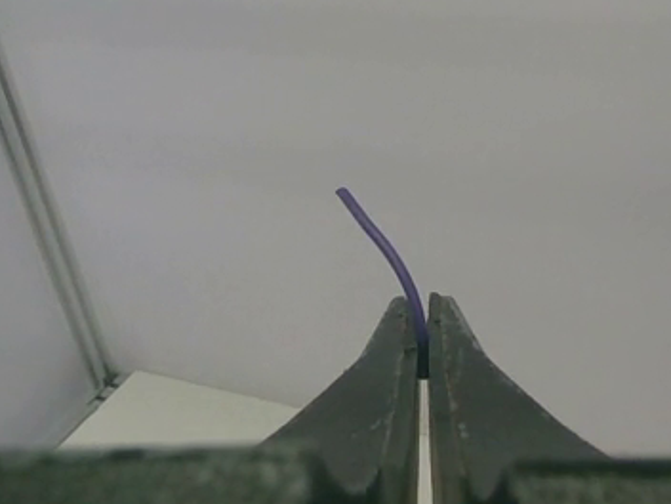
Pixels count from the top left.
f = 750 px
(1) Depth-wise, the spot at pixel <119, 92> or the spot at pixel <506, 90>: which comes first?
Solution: Closer: the spot at pixel <506, 90>
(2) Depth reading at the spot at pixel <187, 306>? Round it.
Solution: Depth: 1.05 meters.
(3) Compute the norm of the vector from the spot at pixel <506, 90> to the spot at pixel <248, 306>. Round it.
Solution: approx 0.47 meters
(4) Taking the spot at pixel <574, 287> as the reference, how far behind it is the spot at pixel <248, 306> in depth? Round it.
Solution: Estimated 0.24 meters.
